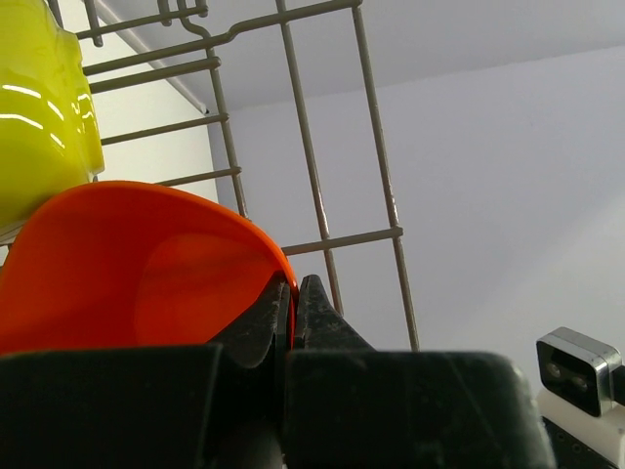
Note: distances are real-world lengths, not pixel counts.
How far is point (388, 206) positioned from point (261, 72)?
53.9 centimetres

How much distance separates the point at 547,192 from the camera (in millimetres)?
739

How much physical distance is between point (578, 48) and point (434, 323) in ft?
1.979

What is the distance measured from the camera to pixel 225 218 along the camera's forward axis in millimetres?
137

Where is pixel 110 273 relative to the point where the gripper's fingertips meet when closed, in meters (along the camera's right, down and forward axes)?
(-0.081, -0.002, 0.012)

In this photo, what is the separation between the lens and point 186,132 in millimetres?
599

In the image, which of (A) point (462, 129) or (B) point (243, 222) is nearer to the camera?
(B) point (243, 222)

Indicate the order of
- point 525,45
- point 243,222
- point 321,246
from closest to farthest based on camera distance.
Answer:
1. point 243,222
2. point 321,246
3. point 525,45

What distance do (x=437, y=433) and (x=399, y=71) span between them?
2.560 feet

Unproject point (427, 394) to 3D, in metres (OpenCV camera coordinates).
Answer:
(0.009, 0.013, 0.032)

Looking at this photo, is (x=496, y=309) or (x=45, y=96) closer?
(x=45, y=96)

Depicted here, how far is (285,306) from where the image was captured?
109 millimetres

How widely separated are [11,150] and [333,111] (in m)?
0.693

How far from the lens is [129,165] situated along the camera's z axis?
0.410 meters

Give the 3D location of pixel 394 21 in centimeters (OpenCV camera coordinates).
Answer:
(11.6, -32.1, 55.6)

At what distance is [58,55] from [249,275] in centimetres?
11.4

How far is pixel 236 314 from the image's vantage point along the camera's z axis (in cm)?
16.2

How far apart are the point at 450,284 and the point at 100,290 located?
27.24 inches

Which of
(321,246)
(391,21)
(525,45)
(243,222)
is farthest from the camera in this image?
(525,45)

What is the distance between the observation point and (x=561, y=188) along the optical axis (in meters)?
0.737

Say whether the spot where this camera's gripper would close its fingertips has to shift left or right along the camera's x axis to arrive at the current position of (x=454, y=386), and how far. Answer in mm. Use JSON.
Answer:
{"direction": "right", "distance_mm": 18}

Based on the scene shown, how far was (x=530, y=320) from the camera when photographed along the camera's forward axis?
2.419 feet

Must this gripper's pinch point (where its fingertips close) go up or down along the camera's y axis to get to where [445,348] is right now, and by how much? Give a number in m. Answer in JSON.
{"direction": "down", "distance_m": 0.197}

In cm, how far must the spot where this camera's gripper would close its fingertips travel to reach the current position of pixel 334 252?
62.6

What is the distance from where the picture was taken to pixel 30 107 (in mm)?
134

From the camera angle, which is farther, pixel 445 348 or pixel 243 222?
pixel 445 348

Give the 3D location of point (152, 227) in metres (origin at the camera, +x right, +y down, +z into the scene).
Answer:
(-0.066, -0.005, 0.154)
